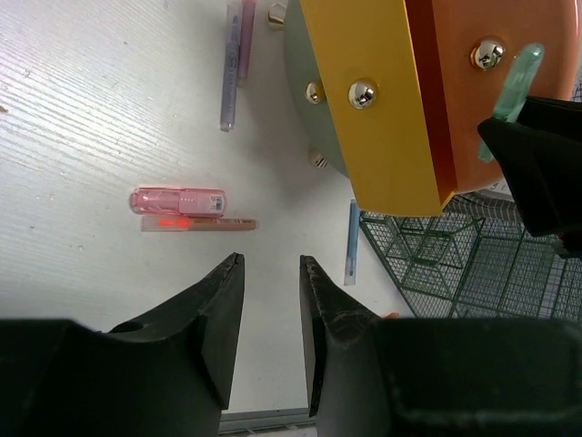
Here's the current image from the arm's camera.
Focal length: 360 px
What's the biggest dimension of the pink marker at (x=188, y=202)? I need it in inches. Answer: 3.3 inches.
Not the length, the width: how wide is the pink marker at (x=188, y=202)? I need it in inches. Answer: 0.9 inches.
